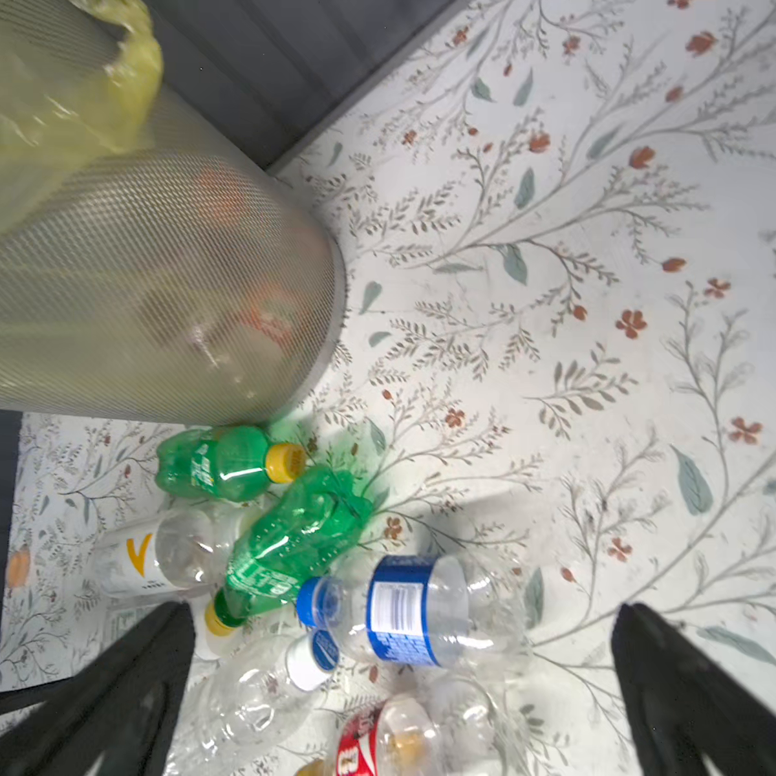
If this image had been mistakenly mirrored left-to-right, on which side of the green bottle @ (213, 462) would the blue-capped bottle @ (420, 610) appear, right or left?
left
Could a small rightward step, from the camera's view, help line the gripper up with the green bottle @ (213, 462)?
no
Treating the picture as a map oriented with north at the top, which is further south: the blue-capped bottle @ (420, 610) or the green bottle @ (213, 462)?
the blue-capped bottle
